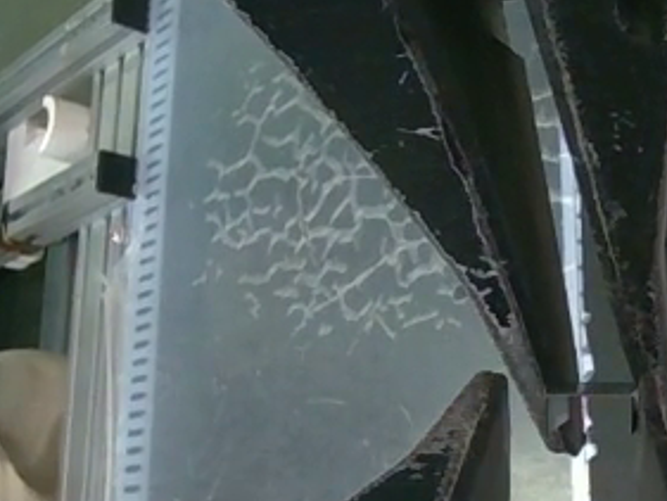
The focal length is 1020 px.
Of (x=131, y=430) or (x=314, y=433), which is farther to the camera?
(x=131, y=430)

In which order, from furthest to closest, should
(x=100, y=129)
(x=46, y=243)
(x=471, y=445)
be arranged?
(x=46, y=243)
(x=100, y=129)
(x=471, y=445)

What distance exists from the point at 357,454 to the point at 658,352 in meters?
0.361

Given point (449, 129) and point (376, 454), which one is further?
point (376, 454)

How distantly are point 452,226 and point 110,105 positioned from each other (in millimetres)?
673

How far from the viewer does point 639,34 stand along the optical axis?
0.113 meters

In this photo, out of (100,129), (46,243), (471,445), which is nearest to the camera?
(471,445)

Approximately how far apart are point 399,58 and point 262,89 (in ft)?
1.687

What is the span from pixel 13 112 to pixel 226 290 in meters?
0.393

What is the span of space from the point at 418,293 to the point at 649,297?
341mm

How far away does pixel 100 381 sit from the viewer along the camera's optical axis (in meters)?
0.726

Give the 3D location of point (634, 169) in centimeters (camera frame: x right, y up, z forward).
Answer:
(3.8, 1.0, 12.4)

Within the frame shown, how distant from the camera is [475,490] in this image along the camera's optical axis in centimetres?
10.0

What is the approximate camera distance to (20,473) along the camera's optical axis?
0.991 m

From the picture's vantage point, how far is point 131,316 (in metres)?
0.704

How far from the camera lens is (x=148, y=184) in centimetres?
72.3

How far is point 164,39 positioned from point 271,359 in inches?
10.90

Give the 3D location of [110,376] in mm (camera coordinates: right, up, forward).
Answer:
(-139, -82, 714)

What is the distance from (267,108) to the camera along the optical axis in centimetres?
61.9

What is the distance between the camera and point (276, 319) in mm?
569

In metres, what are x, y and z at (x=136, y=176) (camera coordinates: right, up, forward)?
(-0.126, 0.049, 0.738)

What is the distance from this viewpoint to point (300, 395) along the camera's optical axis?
1.773 ft
